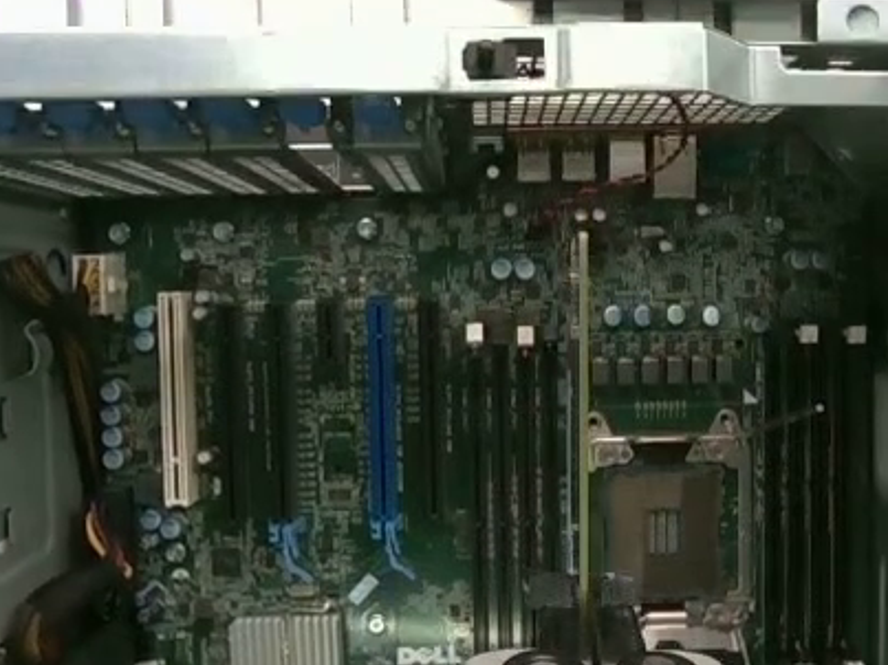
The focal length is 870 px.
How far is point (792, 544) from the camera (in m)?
0.370
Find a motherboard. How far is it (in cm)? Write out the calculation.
Position in the image: (395, 415)
Opposite edges: (111, 479), (861, 370)
Span in the image = sqrt((861 - 111)^2 + (479 - 370)^2) = 758 px
True span: about 31.6 cm
Distance = focal length * true span / span in the image = 870 * 31.6 / 758 = 36.3 cm
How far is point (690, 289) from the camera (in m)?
0.366
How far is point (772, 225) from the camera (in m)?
0.367
